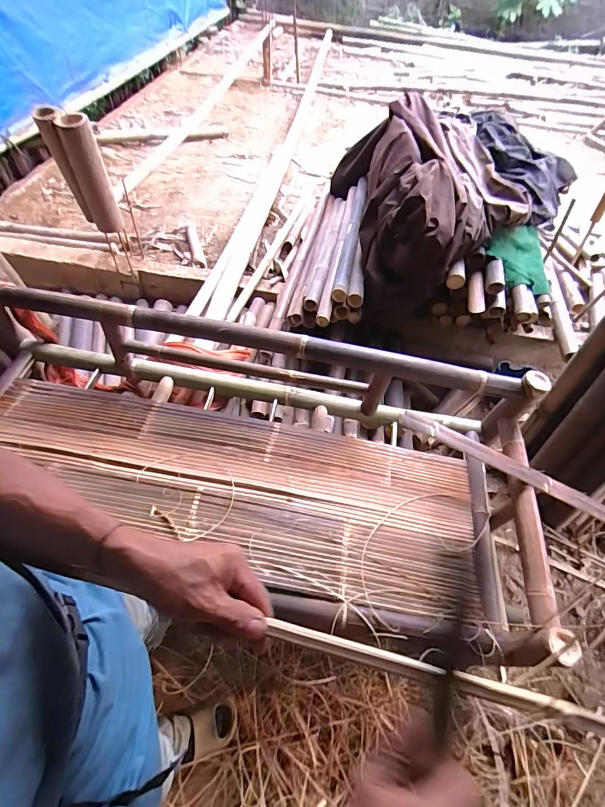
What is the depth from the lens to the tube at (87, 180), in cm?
143.3
